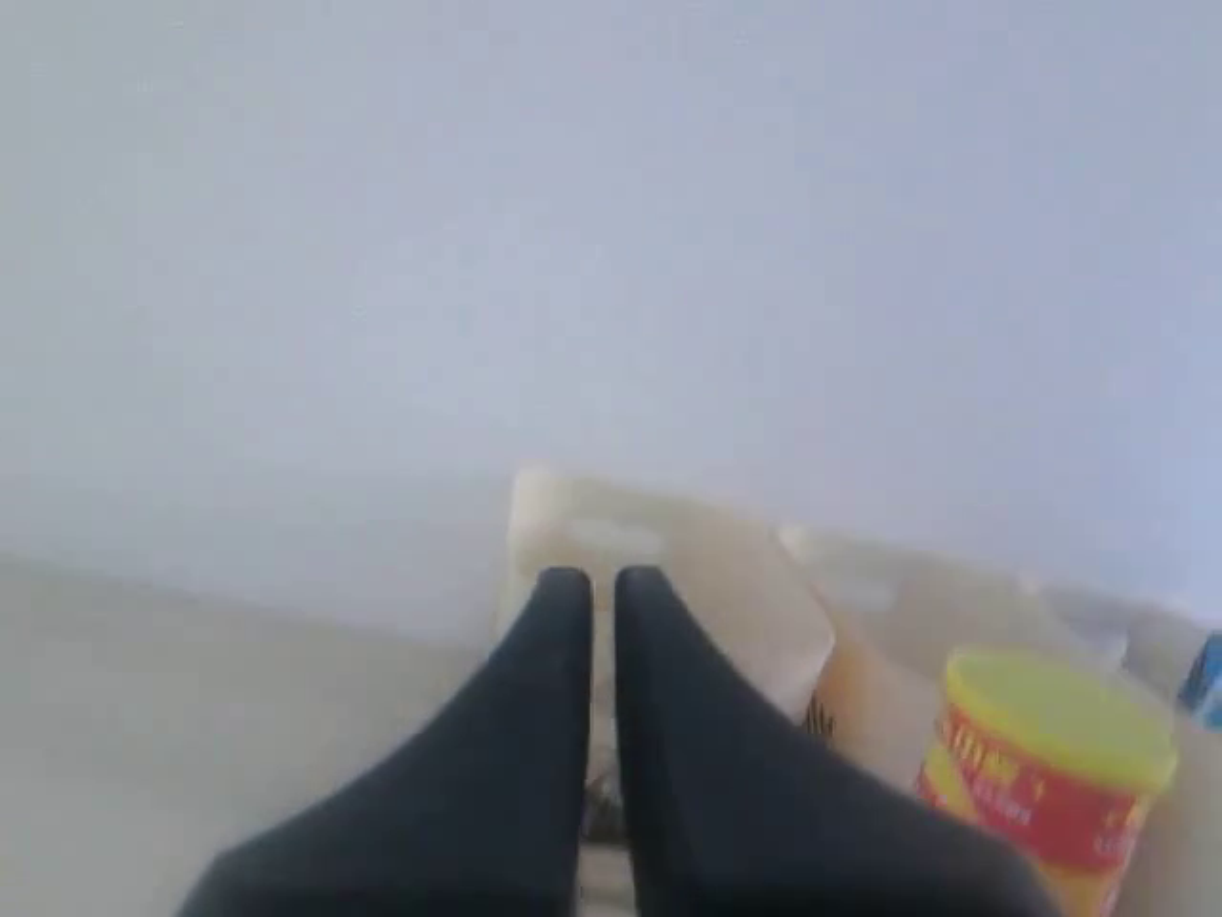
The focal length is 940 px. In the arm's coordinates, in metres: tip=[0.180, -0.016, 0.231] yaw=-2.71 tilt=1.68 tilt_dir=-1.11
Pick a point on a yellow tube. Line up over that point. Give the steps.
Yellow tube: pixel (1041, 765)
Spot straight below the gripper: below the picture
Gap right in the picture ≈ 0.151 m
Gap up in the picture ≈ 0.139 m
Picture right, in the arm's axes = (cos(yaw), sin(yaw)) = (cos(-2.71), sin(-2.71)) = (-0.908, -0.418)
Picture up, in the arm's axes = (-sin(yaw), cos(yaw)) = (0.418, -0.908)
Move = gap right × picture right + gap up × picture up = 0.151 × (-0.908, -0.418) + 0.139 × (0.418, -0.908) = (-0.079, -0.189) m
New position = tip + move = (0.180, -0.016) + (-0.079, -0.189) = (0.101, -0.205) m
Distance to move = √((-0.079)² + (-0.189)²) = 0.205 m
Lined up before the move (within 0.02 m)? 0.205 ≥ 0.02, so no
